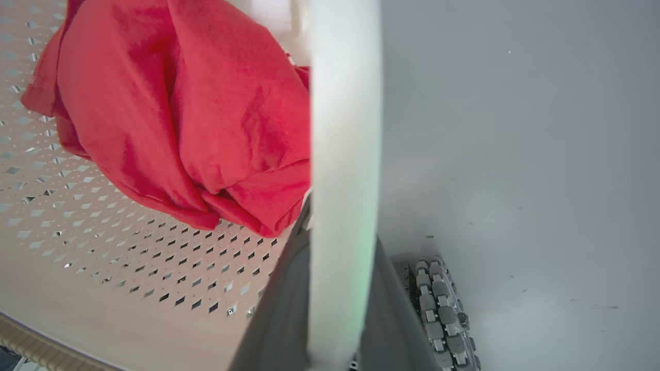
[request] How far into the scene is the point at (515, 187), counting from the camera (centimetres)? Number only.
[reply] 36.9
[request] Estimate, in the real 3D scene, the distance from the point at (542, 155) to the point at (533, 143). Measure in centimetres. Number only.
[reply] 2.3
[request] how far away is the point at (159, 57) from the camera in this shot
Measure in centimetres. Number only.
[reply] 17.5
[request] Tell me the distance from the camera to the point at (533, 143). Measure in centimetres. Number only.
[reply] 34.7
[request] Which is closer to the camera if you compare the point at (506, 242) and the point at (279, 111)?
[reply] point at (279, 111)
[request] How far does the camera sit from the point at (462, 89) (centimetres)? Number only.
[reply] 35.5
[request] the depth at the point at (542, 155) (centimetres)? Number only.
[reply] 34.8
